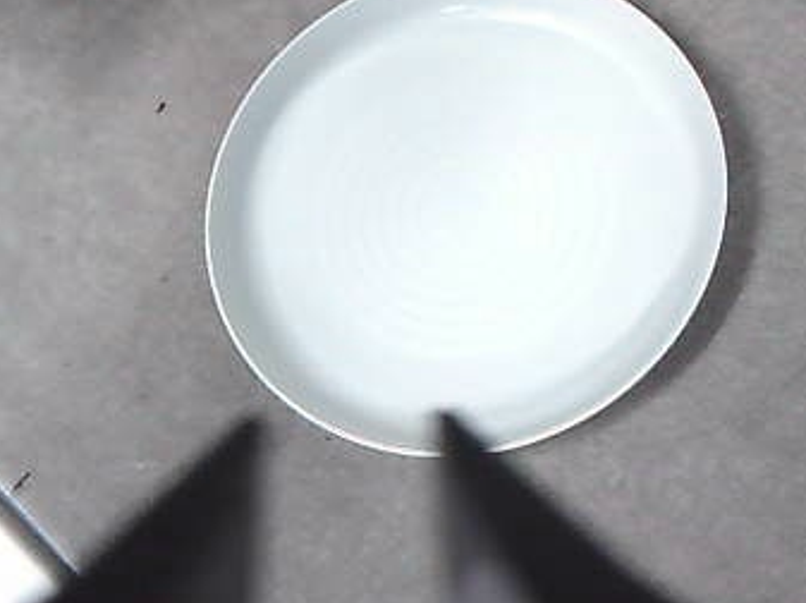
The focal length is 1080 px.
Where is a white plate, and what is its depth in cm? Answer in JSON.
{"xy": [465, 190], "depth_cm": 39.1}
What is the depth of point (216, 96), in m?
0.447
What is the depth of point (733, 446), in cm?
33.4
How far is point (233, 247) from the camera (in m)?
0.403
